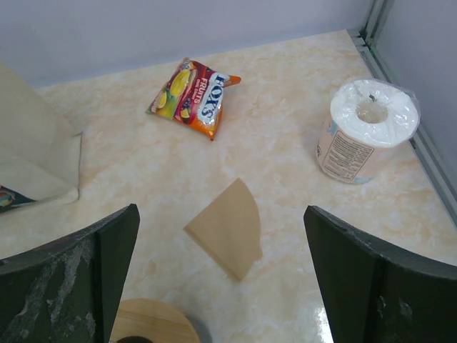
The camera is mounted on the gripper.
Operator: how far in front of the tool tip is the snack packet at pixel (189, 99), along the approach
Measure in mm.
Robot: 331
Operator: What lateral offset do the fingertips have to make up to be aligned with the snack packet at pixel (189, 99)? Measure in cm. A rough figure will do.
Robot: left 6
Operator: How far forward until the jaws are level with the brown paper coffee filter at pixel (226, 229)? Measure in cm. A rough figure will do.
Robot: 12
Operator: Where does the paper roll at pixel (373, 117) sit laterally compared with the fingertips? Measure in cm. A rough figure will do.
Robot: right 19
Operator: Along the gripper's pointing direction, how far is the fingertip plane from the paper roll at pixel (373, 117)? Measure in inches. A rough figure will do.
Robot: 8
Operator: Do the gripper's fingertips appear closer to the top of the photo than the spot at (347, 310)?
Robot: yes
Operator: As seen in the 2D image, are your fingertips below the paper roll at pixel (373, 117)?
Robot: yes
